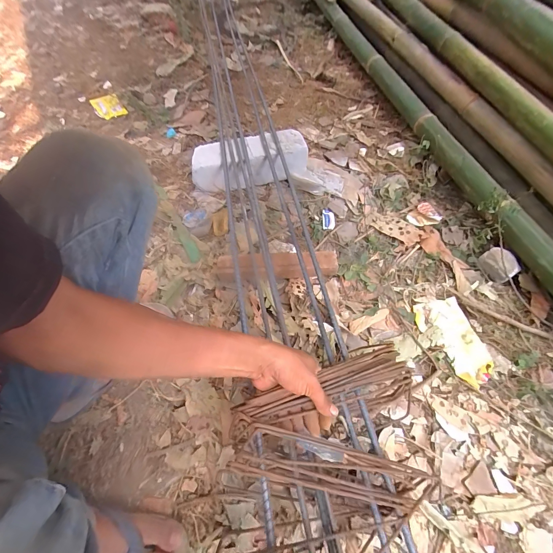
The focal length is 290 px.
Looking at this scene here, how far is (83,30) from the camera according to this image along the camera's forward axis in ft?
4.811

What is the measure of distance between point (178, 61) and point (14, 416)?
1.450m

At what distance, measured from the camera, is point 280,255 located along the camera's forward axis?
0.696 meters

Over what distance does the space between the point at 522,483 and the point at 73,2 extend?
2674mm

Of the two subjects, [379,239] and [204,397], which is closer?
[204,397]

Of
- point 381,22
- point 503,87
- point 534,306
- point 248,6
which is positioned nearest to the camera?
point 534,306

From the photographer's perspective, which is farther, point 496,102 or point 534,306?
point 496,102

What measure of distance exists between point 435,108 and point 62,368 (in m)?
1.183

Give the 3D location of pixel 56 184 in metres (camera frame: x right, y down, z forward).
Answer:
(-0.228, -0.095, 0.297)

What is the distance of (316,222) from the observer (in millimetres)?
788

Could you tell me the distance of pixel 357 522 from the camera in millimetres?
460

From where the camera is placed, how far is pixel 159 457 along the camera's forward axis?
1.623 ft

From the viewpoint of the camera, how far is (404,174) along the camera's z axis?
85.6 centimetres

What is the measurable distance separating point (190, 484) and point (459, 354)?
1.843ft

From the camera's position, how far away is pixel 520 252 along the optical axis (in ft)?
2.110

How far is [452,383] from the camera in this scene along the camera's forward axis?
567 millimetres

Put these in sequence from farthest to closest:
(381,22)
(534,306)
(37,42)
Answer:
(37,42), (381,22), (534,306)

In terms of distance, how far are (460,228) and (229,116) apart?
783 mm

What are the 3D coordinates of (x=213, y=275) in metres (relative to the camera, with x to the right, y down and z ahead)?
(-0.151, -0.003, 0.692)

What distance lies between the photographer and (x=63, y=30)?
1.429m

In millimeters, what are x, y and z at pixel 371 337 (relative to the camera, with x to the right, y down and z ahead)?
(204, 131, 617)

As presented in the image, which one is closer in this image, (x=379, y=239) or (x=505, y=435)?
(x=505, y=435)

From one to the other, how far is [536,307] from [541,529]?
0.394 m
